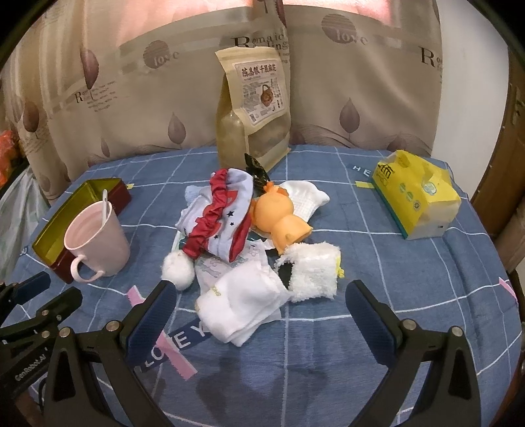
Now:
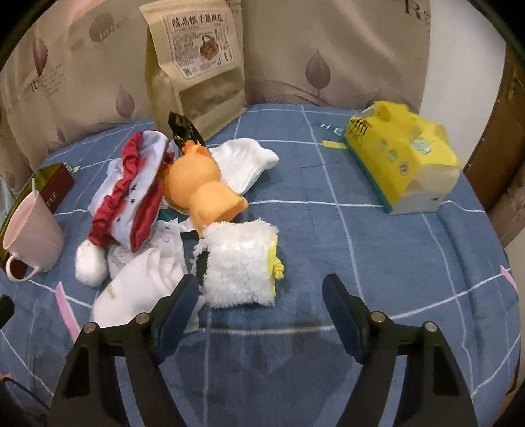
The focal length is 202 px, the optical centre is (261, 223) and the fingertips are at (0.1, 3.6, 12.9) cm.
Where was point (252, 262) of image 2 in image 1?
[328, 267]
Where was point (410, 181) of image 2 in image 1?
[421, 215]
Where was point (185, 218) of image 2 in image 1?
[264, 240]
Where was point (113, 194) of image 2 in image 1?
[206, 216]
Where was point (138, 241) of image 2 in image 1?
[234, 254]
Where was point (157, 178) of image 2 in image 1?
[249, 208]
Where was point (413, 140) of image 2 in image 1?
[424, 184]
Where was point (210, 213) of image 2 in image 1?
[294, 236]
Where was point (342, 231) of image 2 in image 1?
[374, 252]
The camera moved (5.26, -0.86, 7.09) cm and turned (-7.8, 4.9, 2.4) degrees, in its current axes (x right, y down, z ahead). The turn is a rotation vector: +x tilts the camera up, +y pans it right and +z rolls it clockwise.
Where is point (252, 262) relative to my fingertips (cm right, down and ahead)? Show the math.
Match in image 1: (328, 267)
Lens distortion: too large to triangulate
Depth by eye ≈ 11.7 cm
Right of the camera = (x − centre x) × depth / focal length = (252 − 261) × 11.7 / 202 = -0.5 cm
Down from the camera = (y − centre y) × depth / focal length = (262 − 223) × 11.7 / 202 = 2.3 cm
Offset = (right, down, depth) − fingertips = (-0.5, 2.3, 11.7) − (0.1, 3.6, 12.9) = (-0.6, -1.3, -1.2) cm
If I closed now, would that point be between the fingertips? maybe
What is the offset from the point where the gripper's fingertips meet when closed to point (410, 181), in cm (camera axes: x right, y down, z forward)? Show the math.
Match in image 1: (421, 215)
Lens distortion: too large to triangulate
Depth by eye ≈ 15.7 cm
Right of the camera ≈ 14.7 cm
Down from the camera ≈ -4.1 cm
Offset = (right, down, depth) − fingertips = (14.7, -4.1, 15.7) − (0.1, 3.6, 12.9) = (14.6, -7.7, 2.8) cm
If I closed now, would that point be between the fingertips? no
